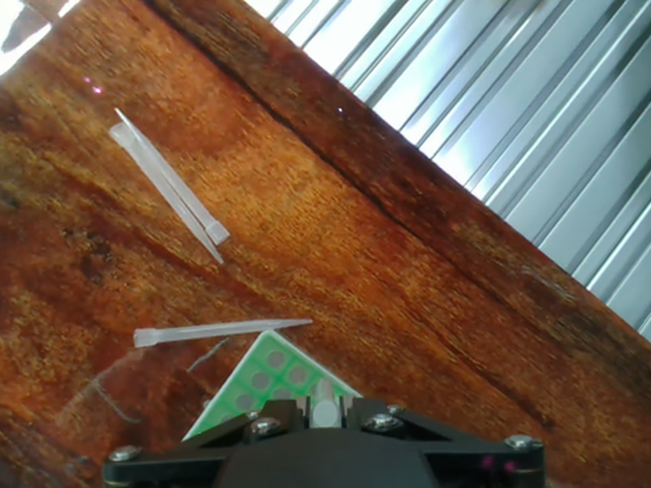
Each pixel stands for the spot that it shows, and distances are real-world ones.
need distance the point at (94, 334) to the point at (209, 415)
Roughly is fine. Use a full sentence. The distance separating the point at (94, 334) and the point at (209, 415) is roughly 7 inches.
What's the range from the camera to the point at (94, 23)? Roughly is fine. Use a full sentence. From where the picture was taken, the point at (94, 23) is about 22 inches away.
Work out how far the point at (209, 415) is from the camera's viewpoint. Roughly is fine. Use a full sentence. The distance from the camera to the point at (209, 415) is 16 inches.
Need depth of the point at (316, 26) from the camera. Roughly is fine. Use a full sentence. Along the camera's viewing axis, the point at (316, 26) is 22 inches out.
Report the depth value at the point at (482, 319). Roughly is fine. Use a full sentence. Seen from the camera, the point at (482, 319) lies at a depth of 22 inches.
